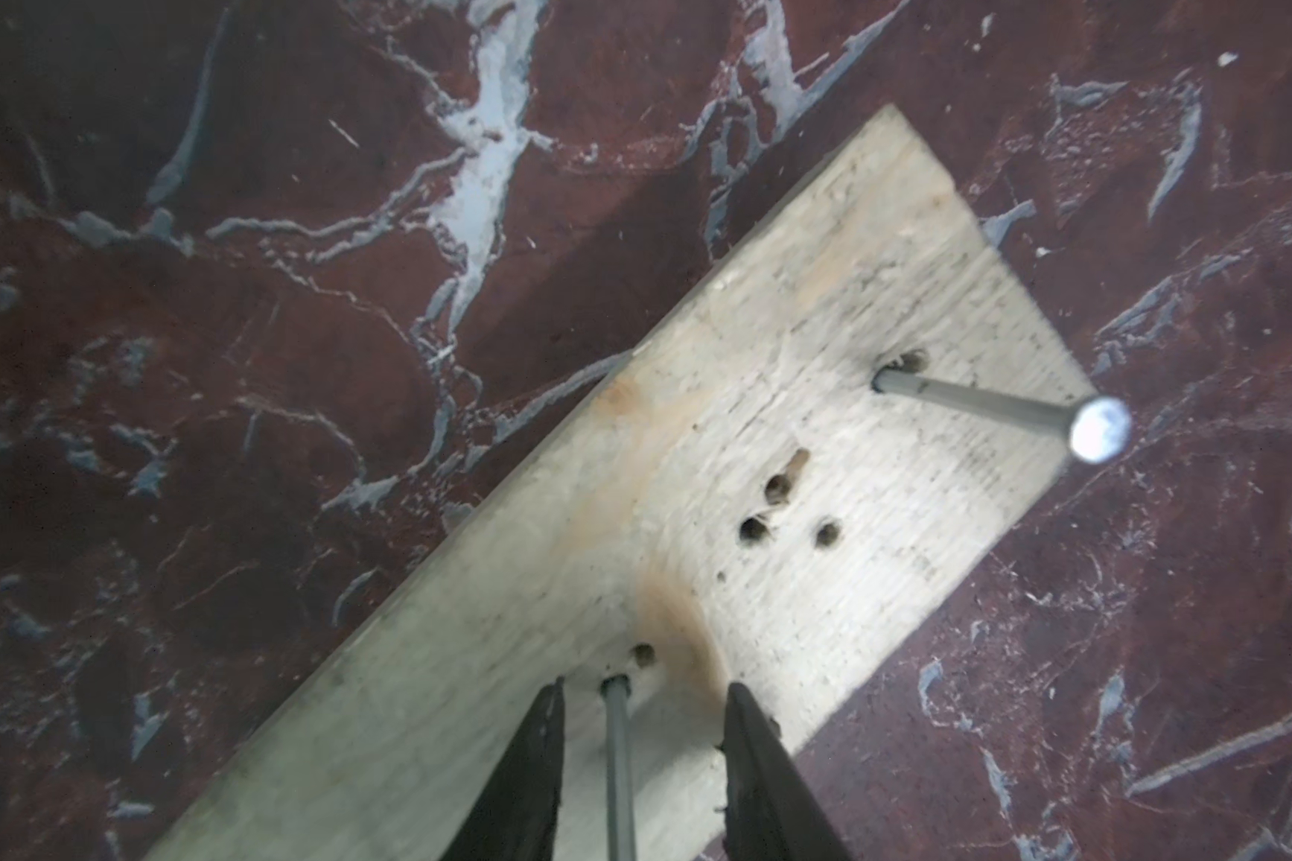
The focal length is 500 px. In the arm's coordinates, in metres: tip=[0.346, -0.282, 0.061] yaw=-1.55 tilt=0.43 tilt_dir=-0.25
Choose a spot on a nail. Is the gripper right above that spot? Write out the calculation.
Nail: pixel (616, 750)
Where the gripper would land: (640, 690)
Error right in the image ≈ -0.005 m
Error up in the image ≈ -0.007 m
Image right, in the arm's axes = (cos(yaw), sin(yaw)) = (cos(-1.55), sin(-1.55)) = (0.021, -1.000)
Image up, in the arm's axes = (-sin(yaw), cos(yaw)) = (1.000, 0.021)
Move = error right · image right + error up · image up = -0.005 · (0.021, -1.000) + (-0.007) · (1.000, 0.021) = (-0.007, 0.005) m
New position = tip + move = (0.346, -0.282) + (-0.007, 0.005) = (0.339, -0.277) m
Distance to move = √((-0.007)² + 0.005²) = 0.009 m
Lined up (within 0.02 m)? 0.009 < 0.02, so yes
